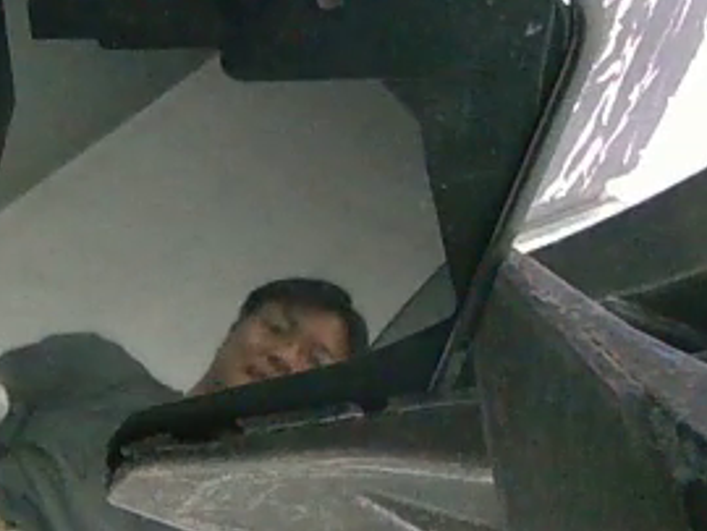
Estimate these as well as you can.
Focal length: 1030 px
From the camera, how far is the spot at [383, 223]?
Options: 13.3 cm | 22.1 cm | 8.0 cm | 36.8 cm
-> 13.3 cm
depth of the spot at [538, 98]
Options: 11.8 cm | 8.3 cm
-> 11.8 cm
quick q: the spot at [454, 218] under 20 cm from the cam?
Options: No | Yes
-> Yes
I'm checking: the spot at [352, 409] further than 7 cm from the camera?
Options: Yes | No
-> Yes
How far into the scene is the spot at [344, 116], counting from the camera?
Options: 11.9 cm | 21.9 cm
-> 11.9 cm
